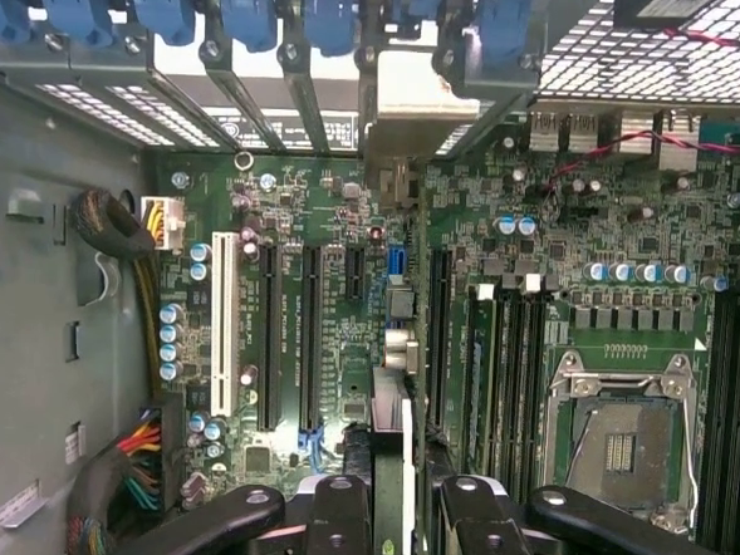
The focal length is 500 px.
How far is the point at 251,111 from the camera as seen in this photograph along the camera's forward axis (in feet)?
0.554

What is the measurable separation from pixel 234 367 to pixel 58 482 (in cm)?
8.2

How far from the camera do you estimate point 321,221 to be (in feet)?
0.783

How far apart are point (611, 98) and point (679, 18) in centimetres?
10.1

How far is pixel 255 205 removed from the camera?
0.778 ft

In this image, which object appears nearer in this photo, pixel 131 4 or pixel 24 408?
pixel 131 4

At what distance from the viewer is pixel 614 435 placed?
0.806 feet

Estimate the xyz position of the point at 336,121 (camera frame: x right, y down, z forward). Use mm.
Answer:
(-12, -57, 183)

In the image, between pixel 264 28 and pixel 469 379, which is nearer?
pixel 264 28

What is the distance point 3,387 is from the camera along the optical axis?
0.144 m

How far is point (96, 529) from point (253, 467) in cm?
8.0

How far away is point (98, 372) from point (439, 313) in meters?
0.151

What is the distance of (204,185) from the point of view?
0.773ft

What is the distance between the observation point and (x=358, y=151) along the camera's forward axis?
0.759 feet

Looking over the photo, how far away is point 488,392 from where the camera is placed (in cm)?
24.3

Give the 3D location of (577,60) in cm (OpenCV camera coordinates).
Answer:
(6.9, -7.3, 16.7)

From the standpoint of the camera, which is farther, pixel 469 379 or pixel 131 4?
pixel 469 379

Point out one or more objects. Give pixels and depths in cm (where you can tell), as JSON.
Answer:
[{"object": "graphics card", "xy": [390, 416]}, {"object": "circuit board", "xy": [593, 221], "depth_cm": 24.2}]
